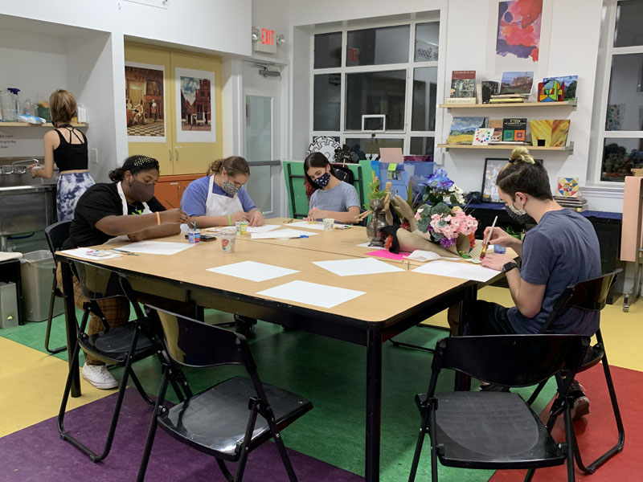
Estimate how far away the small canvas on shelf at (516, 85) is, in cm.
555.1
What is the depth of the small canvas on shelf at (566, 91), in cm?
524.6
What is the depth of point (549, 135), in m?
5.32
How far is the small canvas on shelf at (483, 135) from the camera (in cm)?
571.5
